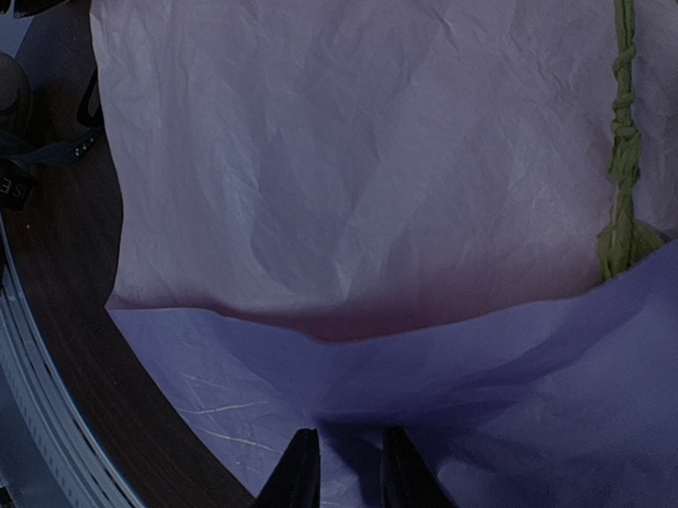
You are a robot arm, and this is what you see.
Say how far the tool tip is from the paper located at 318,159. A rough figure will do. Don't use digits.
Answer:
three inches
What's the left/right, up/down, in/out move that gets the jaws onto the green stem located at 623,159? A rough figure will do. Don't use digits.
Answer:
three inches right, three inches up, one inch forward
